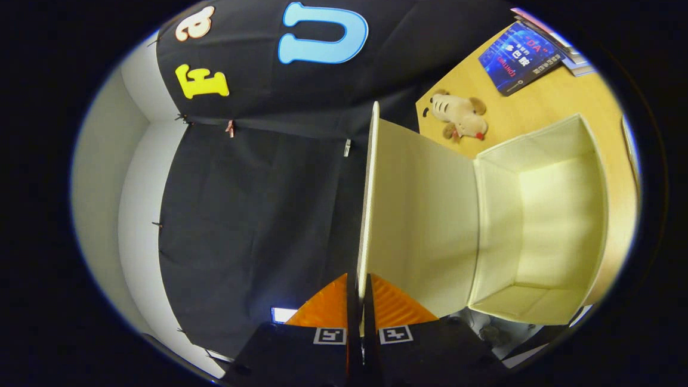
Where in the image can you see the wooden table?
(574,101)

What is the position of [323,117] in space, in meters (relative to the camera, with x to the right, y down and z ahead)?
(-0.111, -0.454, 0.944)

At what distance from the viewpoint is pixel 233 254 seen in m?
0.789

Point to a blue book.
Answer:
(520,56)

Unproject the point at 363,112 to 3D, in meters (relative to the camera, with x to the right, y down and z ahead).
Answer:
(0.093, -0.469, 0.905)

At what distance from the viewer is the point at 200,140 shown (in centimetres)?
88.1

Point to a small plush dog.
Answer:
(460, 116)

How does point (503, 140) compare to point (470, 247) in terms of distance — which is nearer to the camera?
point (470, 247)

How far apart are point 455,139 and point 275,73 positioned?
30.07 inches

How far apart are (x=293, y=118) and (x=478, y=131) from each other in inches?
34.14

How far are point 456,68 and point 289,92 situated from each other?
72.2 centimetres

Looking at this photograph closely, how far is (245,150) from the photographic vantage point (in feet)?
3.036

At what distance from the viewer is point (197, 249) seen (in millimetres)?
745

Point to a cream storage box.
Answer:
(538, 223)

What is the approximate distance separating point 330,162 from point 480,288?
0.909 m

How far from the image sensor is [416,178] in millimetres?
194

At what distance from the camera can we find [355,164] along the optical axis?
1.025 m

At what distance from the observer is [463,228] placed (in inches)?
8.34

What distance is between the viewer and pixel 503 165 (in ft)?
0.818

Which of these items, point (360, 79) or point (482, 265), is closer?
point (482, 265)

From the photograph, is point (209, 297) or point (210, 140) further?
point (210, 140)
